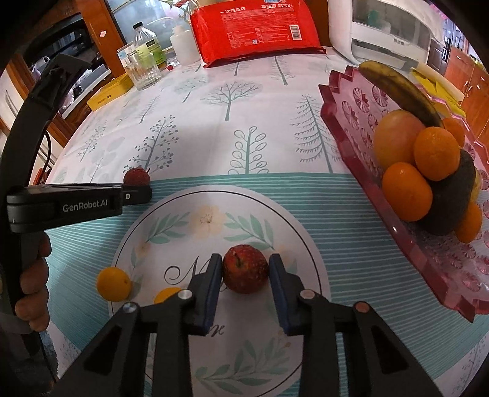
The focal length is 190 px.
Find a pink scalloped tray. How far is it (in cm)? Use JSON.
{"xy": [347, 97], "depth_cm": 13.2}
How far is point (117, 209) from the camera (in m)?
0.100
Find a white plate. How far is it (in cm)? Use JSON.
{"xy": [245, 356], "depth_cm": 10.5}
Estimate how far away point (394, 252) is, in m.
0.117
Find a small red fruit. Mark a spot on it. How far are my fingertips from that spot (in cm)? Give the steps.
Where the fingertips would meet: at (246, 261), depth: about 12.9 cm
Small red fruit: at (245, 266), depth: about 10.9 cm
Ahead = object depth - fingertip depth = 10.9 - 12.9 = -2.0 cm
Right of the fingertips: about -0.1 cm
Down from the fingertips: about -0.2 cm
Distance = sqrt(ahead^2 + right^2 + down^2) = sqrt((-2.0)^2 + (-0.1)^2 + (-0.2)^2) = 2.0 cm
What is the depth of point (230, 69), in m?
0.302
